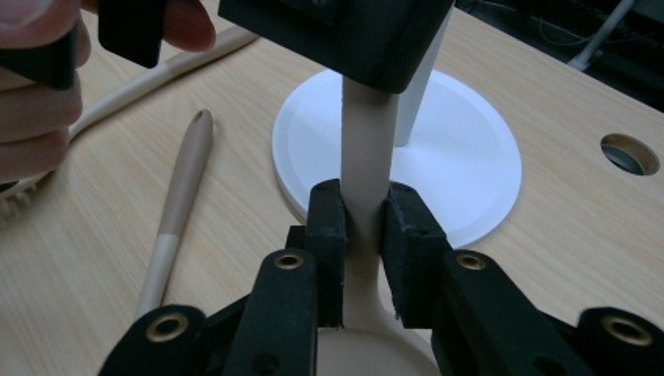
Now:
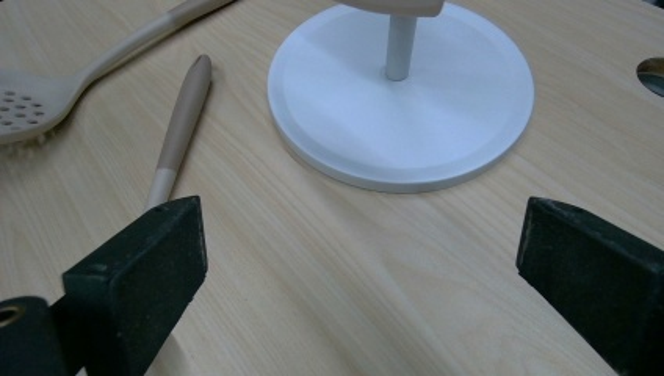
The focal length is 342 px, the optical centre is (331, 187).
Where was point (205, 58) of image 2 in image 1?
[207, 114]
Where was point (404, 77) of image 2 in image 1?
[405, 143]
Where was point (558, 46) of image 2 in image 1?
[535, 117]
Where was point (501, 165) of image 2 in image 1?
[497, 232]
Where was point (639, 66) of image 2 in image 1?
[602, 140]
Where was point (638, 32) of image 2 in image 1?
[597, 109]
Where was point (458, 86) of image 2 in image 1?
[454, 155]
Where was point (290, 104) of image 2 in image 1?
[296, 166]
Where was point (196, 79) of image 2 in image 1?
[198, 136]
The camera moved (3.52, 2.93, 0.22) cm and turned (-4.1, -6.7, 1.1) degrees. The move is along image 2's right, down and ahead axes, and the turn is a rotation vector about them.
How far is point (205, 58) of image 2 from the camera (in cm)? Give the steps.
Same point in image 1: (207, 114)
Lens distortion: small
Without the rotation = (207, 114) rotated by (4.1, 6.7, -1.1) degrees = (247, 93)
Shift in x = 247 − 205 = 42 px
Pixels from centre = 247 − 331 = -84 px
Depth = (focal length × move right − pixels from centre × move ahead) ÷ shift = (342 × 3.52 − (-84) × 0.22) ÷ 42 = (1203.84 − (-18.48)) ÷ 42 = 1222.32 ÷ 42 = 29.1 cm
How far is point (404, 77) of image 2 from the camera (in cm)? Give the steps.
Same point in image 1: (405, 143)
Lens distortion: small
Without the rotation = (405, 143) rotated by (4.1, 6.7, -1.1) degrees = (448, 114)
Shift in x = 448 − 404 = 44 px
Pixels from centre = 448 − 331 = 117 px
Depth = (focal length × move right − pixels from centre × move ahead) ÷ shift = (342 × 3.52 − 117 × 0.22) ÷ 44 = (1203.84 − 25.74) ÷ 44 = 1178.1 ÷ 44 = 26.8 cm
